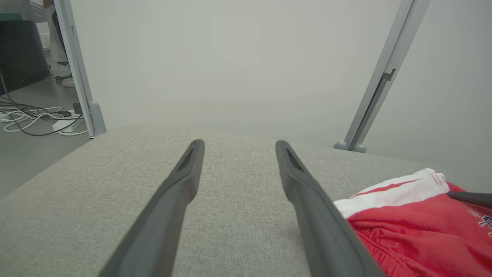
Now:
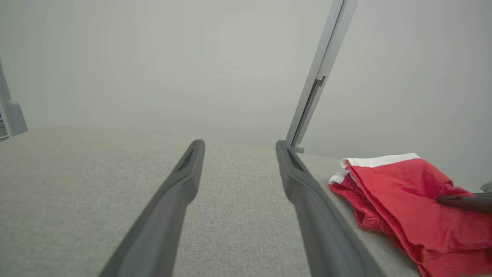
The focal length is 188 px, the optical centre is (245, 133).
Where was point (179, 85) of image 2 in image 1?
[238, 85]
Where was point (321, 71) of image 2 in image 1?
[390, 64]
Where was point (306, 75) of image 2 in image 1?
[373, 69]
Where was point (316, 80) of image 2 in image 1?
[384, 73]
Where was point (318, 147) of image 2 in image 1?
[383, 148]
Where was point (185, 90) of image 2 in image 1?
[244, 89]
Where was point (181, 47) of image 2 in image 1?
[241, 48]
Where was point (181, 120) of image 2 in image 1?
[238, 118]
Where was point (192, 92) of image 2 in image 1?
[250, 91]
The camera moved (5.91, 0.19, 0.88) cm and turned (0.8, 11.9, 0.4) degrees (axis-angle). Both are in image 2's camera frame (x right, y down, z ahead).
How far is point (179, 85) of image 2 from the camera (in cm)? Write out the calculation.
In image 1: (238, 85)
Lens distortion: small
Without the rotation = (238, 85) rotated by (-0.8, -11.9, -0.4) degrees = (198, 87)
Disparity in x = 198 - 179 = 19 px
Pixels from centre = 198 - 245 = -47 px
Depth = (focal length × move right - pixels from centre × move ahead) / disparity = (188 × 5.91 - (-47) × 0.88) / 19 = (1111.08 - (-41.36)) / 19 = 1152.44 / 19 = 60.7 cm
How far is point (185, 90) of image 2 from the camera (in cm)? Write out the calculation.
In image 1: (244, 89)
Lens distortion: small
Without the rotation = (244, 89) rotated by (-0.8, -11.9, -0.4) degrees = (204, 91)
Disparity in x = 204 - 185 = 19 px
Pixels from centre = 204 - 245 = -41 px
Depth = (focal length × move right - pixels from centre × move ahead) / disparity = (188 × 5.91 - (-41) × 0.88) / 19 = (1111.08 - (-36.08)) / 19 = 1147.16 / 19 = 60.4 cm
